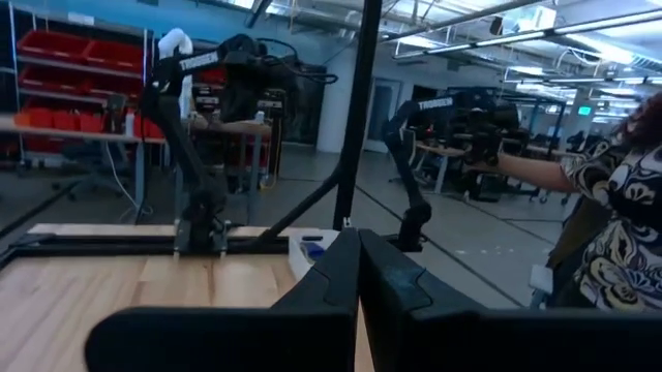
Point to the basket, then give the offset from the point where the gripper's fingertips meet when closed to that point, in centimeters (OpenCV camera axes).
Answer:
(306, 251), offset (-7.1, 12.2, 65.2)

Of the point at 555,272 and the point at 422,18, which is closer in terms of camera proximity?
the point at 555,272

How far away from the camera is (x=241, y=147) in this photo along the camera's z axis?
3802 millimetres

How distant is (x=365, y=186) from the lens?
5305 mm

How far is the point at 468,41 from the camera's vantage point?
18.437 ft

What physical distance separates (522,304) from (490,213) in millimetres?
2678

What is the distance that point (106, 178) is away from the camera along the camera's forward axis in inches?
125.03

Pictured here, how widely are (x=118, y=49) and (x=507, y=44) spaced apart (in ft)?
18.644

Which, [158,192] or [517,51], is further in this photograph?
[517,51]

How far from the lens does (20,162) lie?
3270 millimetres

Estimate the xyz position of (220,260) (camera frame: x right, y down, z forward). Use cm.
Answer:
(-27.2, 17.3, 80.8)

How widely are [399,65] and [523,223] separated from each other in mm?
3221

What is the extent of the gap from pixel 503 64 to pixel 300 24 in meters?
3.503

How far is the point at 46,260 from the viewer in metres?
0.694

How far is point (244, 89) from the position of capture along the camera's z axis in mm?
635

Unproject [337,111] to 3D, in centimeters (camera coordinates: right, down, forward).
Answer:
(7.7, -137.2, 585.8)

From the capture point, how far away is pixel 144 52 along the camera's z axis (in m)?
3.627

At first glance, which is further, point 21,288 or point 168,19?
point 168,19
